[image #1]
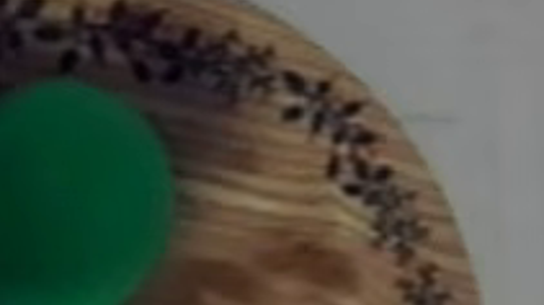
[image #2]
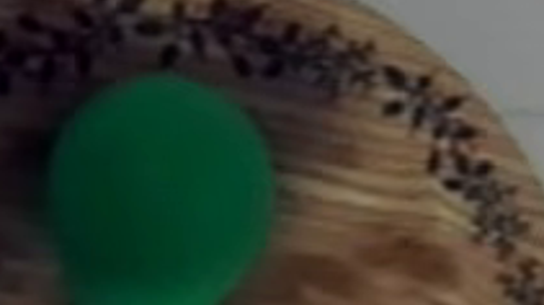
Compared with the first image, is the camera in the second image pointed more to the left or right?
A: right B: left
B
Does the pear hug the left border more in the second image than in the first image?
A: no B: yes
A
